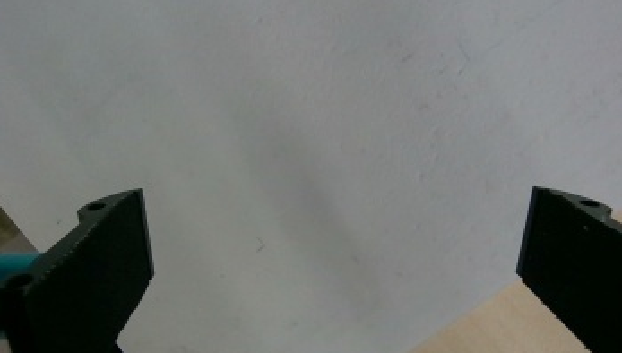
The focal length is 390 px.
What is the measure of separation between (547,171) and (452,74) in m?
0.078

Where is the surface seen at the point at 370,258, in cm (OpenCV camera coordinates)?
(3.3, 4.6, 22.1)

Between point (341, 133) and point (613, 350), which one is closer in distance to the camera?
point (613, 350)

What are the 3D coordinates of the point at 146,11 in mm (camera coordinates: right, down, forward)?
(-84, -84, 193)

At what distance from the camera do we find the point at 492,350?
263mm

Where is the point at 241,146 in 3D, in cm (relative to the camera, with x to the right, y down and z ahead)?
(-3.7, -1.6, 20.6)

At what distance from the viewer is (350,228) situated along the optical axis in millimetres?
218

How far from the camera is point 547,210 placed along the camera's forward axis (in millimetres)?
93

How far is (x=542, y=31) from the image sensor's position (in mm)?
215

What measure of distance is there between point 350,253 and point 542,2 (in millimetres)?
170

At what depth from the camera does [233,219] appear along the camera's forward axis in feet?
0.691

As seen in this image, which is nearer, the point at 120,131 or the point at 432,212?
the point at 120,131

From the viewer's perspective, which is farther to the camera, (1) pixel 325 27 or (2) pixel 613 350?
(1) pixel 325 27

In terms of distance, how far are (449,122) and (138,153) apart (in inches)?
6.59

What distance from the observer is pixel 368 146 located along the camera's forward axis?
0.699 feet

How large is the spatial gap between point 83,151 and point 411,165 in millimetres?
176

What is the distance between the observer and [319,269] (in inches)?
8.61

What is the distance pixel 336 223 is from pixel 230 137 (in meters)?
0.074

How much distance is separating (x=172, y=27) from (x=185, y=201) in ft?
0.296

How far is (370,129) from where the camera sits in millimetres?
212

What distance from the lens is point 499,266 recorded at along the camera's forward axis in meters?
0.229
